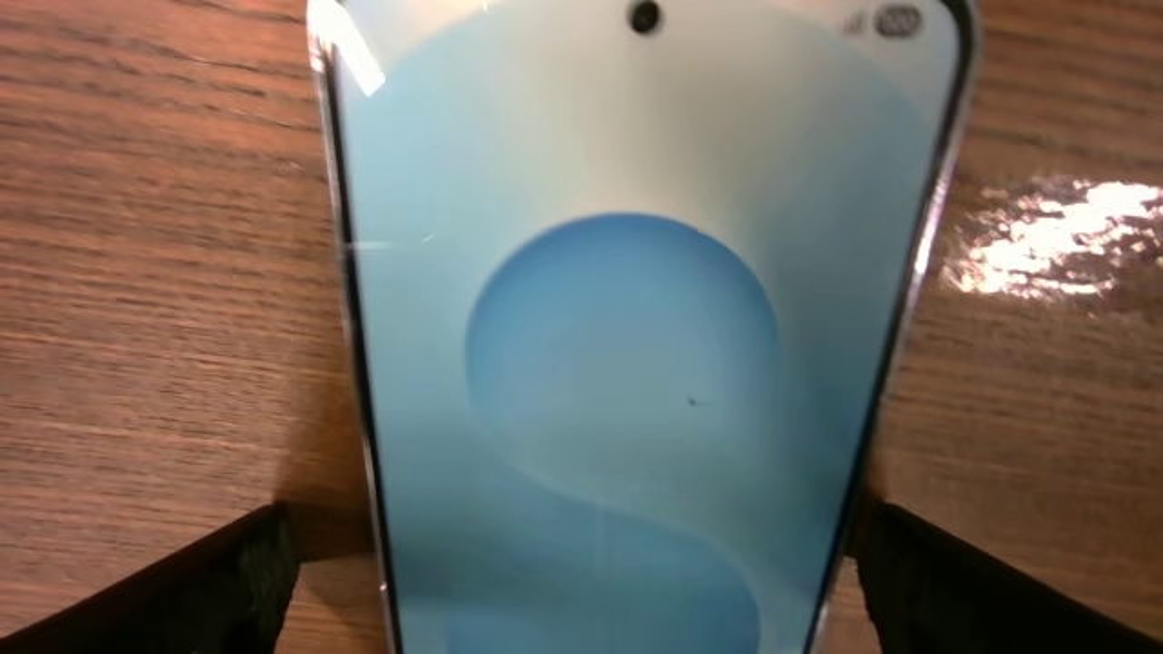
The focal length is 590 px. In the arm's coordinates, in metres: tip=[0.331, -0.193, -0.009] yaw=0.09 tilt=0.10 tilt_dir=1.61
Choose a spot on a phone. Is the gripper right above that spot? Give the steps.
Phone: at (640, 173)
Spot straight below the gripper: (575, 532)
Error right in the image ~ 0.008 m
Error up in the image ~ 0.057 m
Image right, in the arm's axes = (cos(yaw), sin(yaw)) = (cos(0.09), sin(0.09)) = (0.996, 0.090)
Image up, in the arm's axes = (-sin(yaw), cos(yaw)) = (-0.090, 0.996)
Move = error right * image right + error up * image up = 0.008 * (0.996, 0.090) + 0.057 * (-0.090, 0.996) = (0.003, 0.057) m
Goal = tip + move = (0.331, -0.193) + (0.003, 0.057) = (0.334, -0.136) m
Length of the move = sqrt(0.003**2 + 0.057**2) = 0.057 m
Lined up (within 0.02 m)? 0.057 >= 0.02, so no
